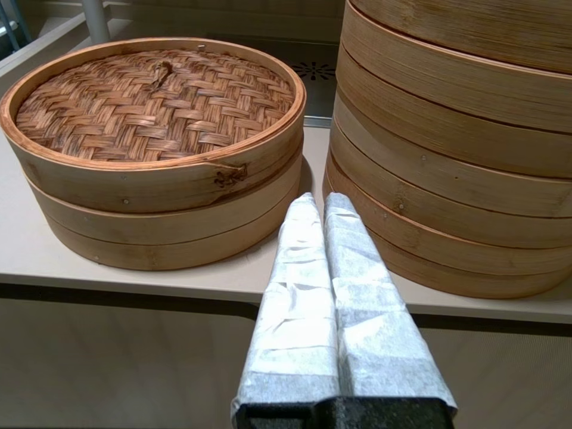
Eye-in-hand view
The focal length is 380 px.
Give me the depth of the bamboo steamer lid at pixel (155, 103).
13.6 in
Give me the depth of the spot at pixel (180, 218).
11.6 in
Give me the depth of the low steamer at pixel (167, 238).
12.0 in
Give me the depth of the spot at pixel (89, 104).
13.5 in
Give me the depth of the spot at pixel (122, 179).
10.5 in
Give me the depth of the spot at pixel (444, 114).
9.4 in
